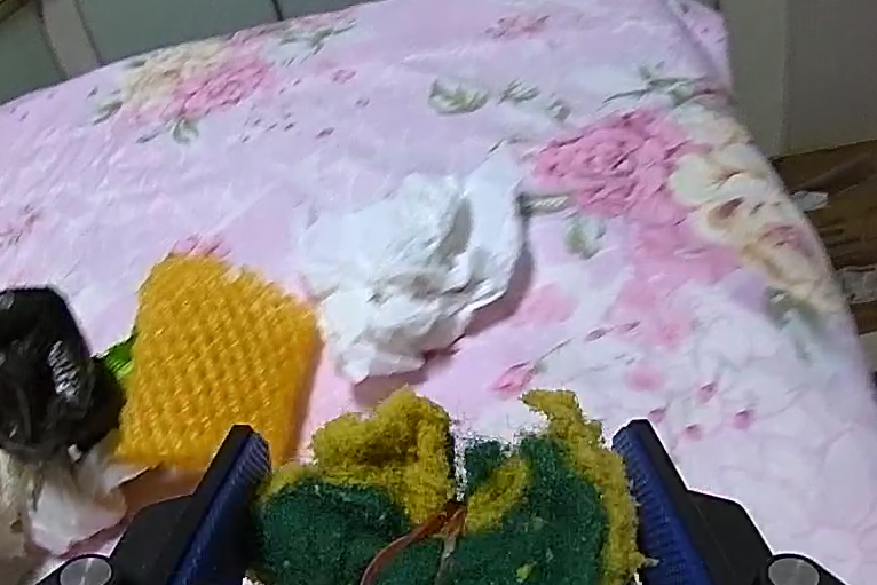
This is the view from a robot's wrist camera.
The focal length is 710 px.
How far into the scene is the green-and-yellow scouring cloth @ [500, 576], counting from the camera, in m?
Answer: ~0.083 metres
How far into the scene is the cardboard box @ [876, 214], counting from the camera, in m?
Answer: ~0.860 metres
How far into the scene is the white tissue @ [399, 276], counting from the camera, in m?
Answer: ~0.228 metres
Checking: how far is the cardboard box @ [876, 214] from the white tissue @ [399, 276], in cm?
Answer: ~89.6 centimetres
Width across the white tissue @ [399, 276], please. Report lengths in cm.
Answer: ~7.6 centimetres
